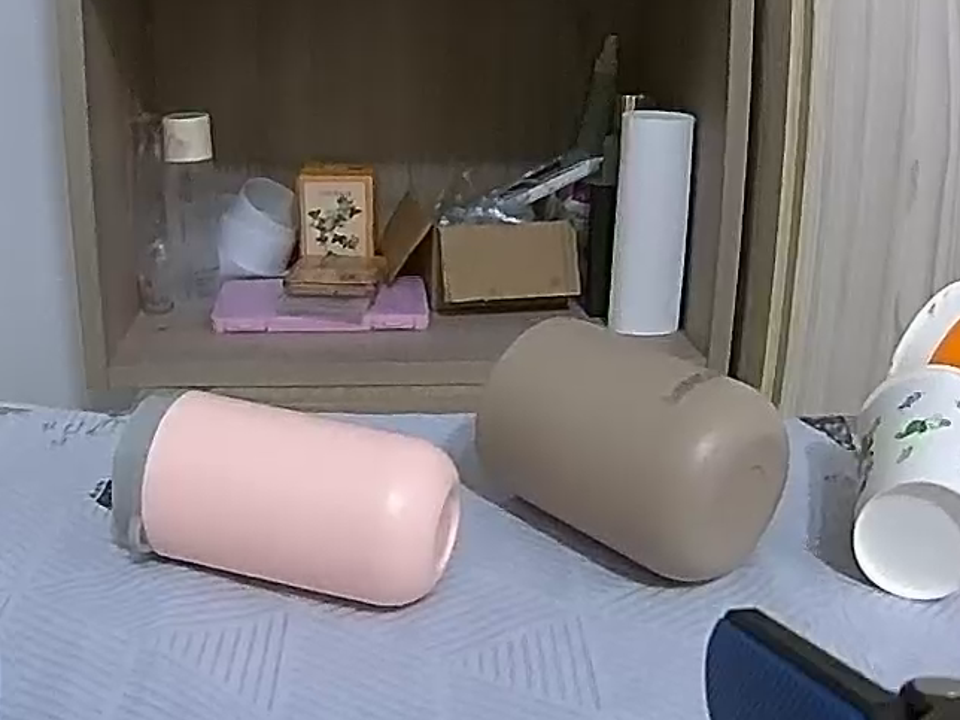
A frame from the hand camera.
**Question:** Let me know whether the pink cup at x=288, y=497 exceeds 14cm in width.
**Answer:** No.

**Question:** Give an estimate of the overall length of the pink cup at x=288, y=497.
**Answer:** 12.1cm.

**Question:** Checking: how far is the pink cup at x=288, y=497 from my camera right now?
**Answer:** 37.4cm.

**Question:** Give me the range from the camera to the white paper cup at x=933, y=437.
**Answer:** 37.5cm.

